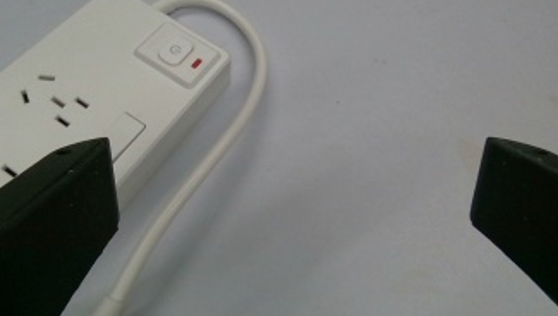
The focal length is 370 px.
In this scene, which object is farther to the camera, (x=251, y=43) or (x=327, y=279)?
(x=251, y=43)

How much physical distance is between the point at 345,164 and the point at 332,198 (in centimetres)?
2.3

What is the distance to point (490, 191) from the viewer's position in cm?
8.9

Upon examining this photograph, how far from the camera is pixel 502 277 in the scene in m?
0.206

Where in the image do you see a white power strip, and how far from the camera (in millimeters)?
(67, 103), 177 millimeters

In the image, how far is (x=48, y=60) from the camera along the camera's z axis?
7.26 inches

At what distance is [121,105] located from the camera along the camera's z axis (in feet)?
0.594

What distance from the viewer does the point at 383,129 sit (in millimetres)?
229

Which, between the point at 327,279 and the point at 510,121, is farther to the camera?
the point at 510,121

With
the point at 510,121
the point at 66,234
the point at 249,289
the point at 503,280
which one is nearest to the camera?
the point at 66,234

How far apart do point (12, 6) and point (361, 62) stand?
22.2cm

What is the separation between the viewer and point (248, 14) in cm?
24.7

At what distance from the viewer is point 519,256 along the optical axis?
0.084 m

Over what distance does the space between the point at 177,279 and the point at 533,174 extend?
153 millimetres

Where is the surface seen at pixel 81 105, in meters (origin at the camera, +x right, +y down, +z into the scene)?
(-0.096, -0.026, 0.178)

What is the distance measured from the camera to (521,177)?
0.082 metres

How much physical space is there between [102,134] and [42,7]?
0.116 meters

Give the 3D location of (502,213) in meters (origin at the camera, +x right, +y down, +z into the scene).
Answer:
(0.051, 0.013, 0.087)
